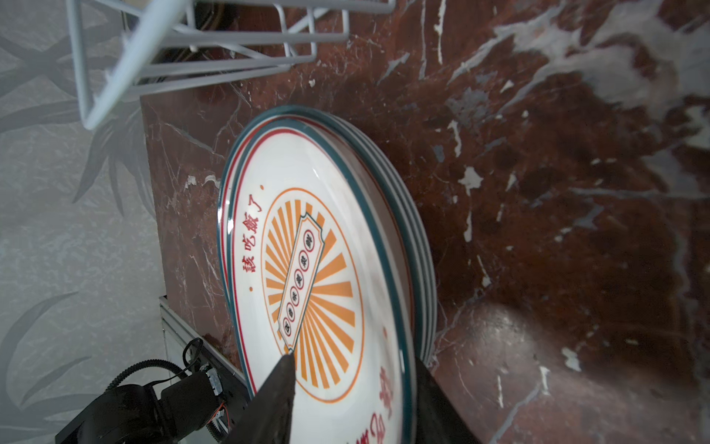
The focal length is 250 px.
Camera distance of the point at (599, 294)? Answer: 9.6 centimeters
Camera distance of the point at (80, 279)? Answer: 48.3 centimeters
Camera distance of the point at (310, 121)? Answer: 12.7 centimeters
